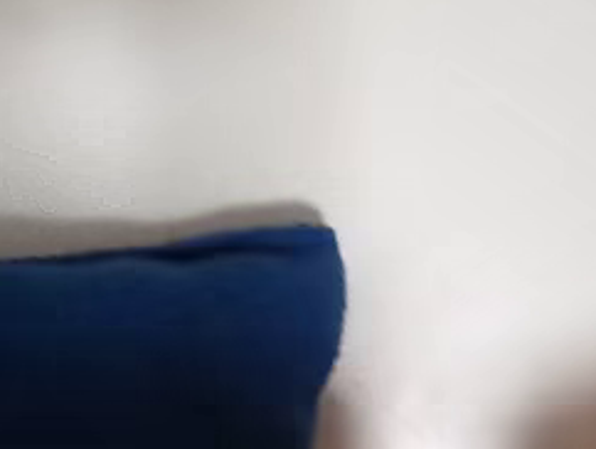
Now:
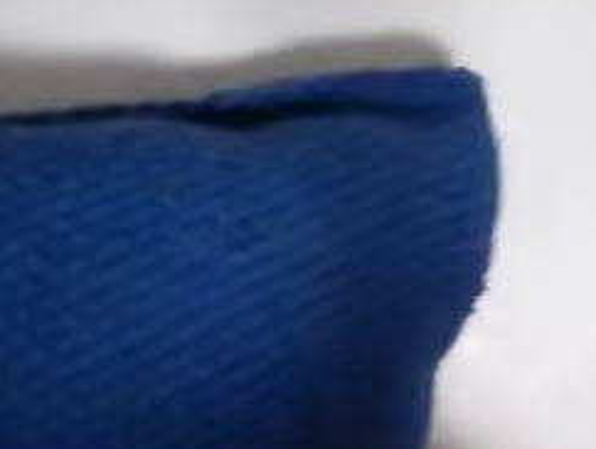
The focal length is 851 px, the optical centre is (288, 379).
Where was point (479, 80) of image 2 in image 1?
[332, 231]
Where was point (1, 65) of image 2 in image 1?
[39, 228]
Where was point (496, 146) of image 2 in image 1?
[342, 270]
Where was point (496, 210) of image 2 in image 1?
[344, 307]
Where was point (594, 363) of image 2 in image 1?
[427, 404]
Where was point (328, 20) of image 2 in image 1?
[241, 196]
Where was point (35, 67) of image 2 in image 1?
[60, 228]
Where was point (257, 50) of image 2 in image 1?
[198, 214]
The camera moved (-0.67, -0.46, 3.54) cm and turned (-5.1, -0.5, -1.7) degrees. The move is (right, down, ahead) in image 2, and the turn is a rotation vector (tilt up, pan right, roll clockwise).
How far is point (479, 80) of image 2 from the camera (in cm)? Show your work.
Match in image 1: (332, 231)
Lens distortion: small
Without the rotation = (332, 231) rotated by (5.1, 0.5, 1.7) degrees = (346, 153)
Shift in x = 346 - 479 = -133 px
Pixels from centre = 346 - 288 = 58 px
Depth = (focal length × move right - pixels from centre × move ahead) / shift = (851 × (-0.67) - 58 × 3.54) / (-133) = (-570.17 - 205.32) / (-133) = -775.49 / (-133) = 5.8 cm
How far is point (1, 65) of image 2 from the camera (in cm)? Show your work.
Match in image 1: (39, 228)
Lens distortion: small
Without the rotation = (39, 228) rotated by (5.1, 0.5, 1.7) degrees = (48, 141)
Shift in y = 141 - 65 = 76 px
Pixels from centre = 141 - 379 = -238 px
Depth = (focal length × move down - pixels from centre × move ahead) / shift = (851 × (-0.46) - (-238) × 3.54) / 76 = (-391.46 - (-842.52)) / 76 = 451.06 / 76 = 5.9 cm
